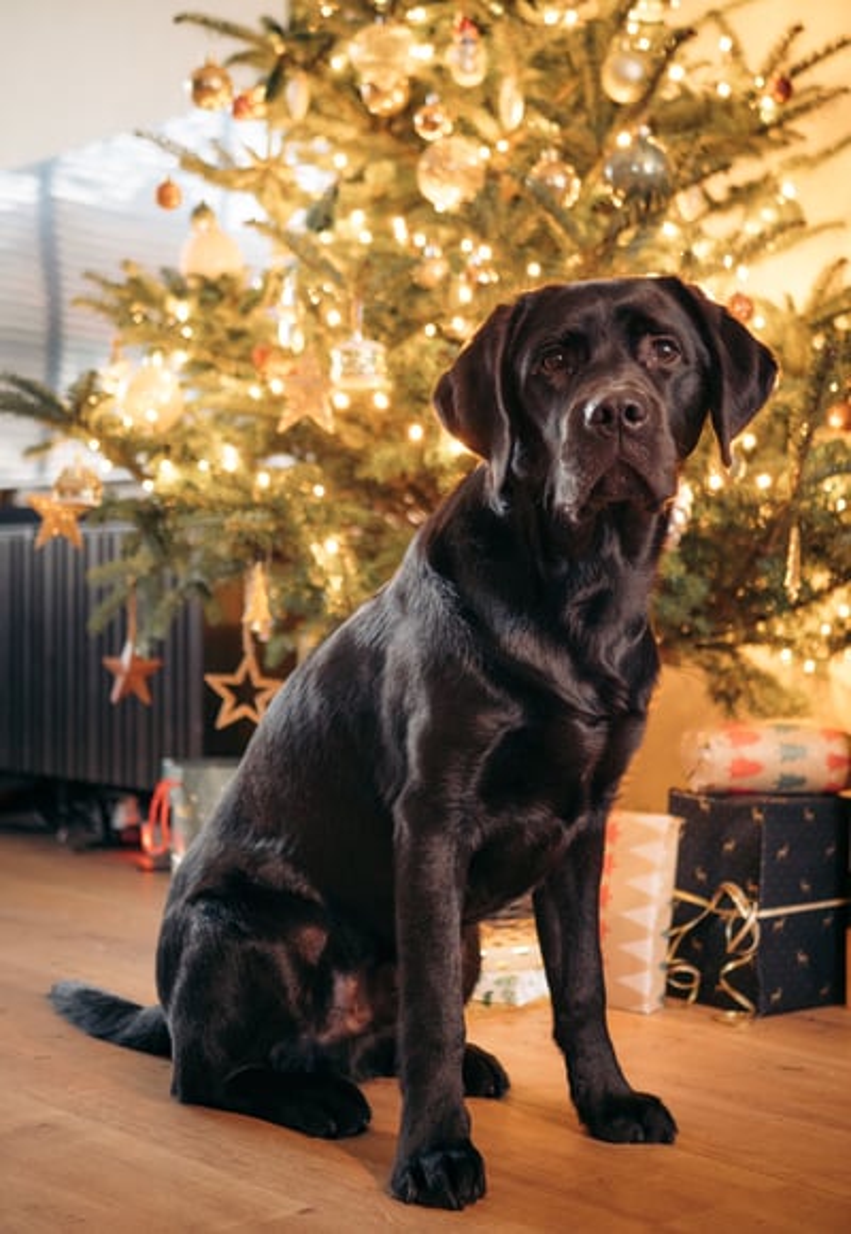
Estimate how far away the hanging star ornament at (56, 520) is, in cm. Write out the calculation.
Edges: (31, 508), (85, 508)
Real span ≈ 12.3 cm
Span in pixels = 85 - 31 = 54 px
Focal length ≈ 1720 px
Distance from the camera = focal length × real span / span in pixels = 1720 × 12.3 / 54 = 391.8 cm
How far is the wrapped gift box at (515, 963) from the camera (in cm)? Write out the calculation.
Edges: (510, 921), (510, 1008)
Real span ≈ 14.5 cm
Span in pixels = 1008 - 921 = 87 px
Distance from the camera = focal length × real span / span in pixels = 1720 × 14.5 / 87 = 286.7 cm
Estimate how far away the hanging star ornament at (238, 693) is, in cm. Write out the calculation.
Edges: (215, 697), (282, 681)
Real span ≈ 16.6 cm
Span in pixels = √((282 - 215)² + (697 - 681)²) = 69 px
Distance from the camera = focal length × real span / span in pixels = 1720 × 16.6 / 69 = 413.8 cm
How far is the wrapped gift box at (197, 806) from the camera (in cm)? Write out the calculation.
Edges: (174, 760), (174, 870)
Real span ≈ 23.7 cm
Span in pixels = 870 - 760 = 110 px
Distance from the camera = focal length × real span / span in pixels = 1720 × 23.7 / 110 = 370.6 cm
